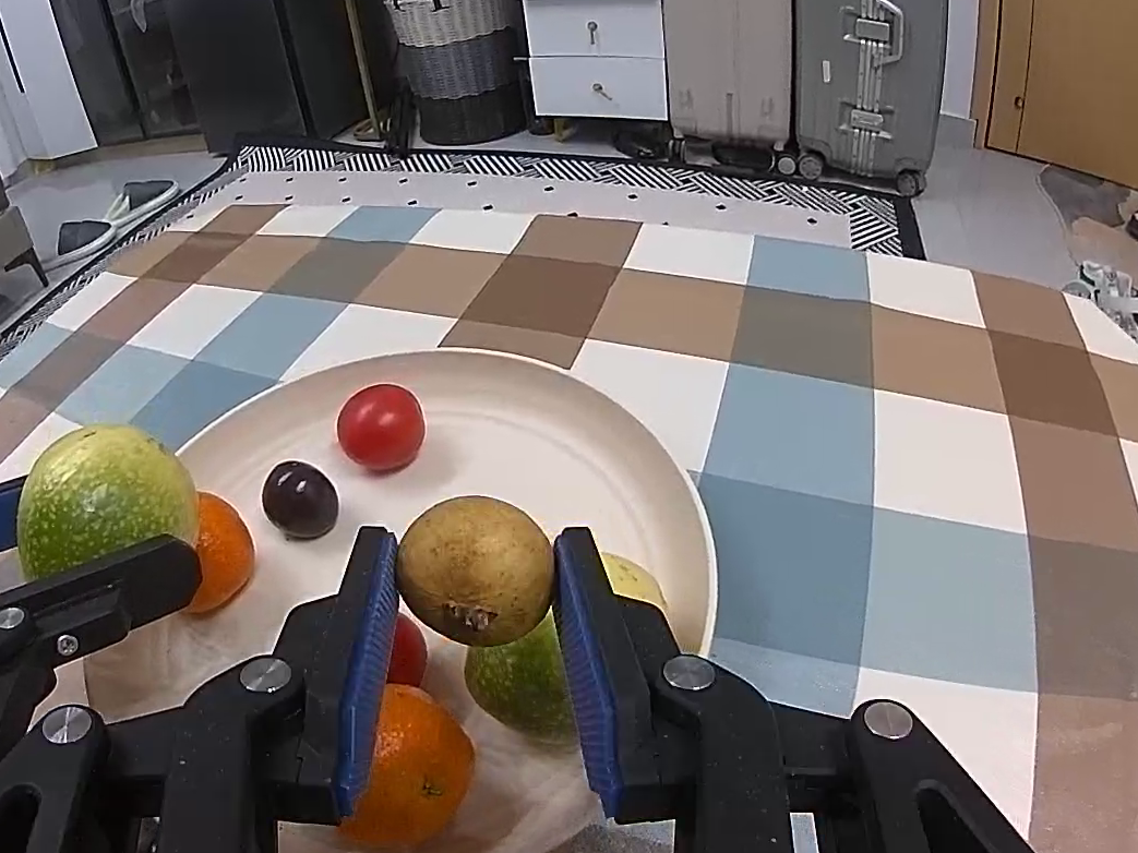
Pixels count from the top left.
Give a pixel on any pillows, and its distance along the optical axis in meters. Not in frame
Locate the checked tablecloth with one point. (x=931, y=504)
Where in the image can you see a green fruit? (x=522, y=684)
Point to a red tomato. (x=380, y=424)
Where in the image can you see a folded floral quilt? Not in frame
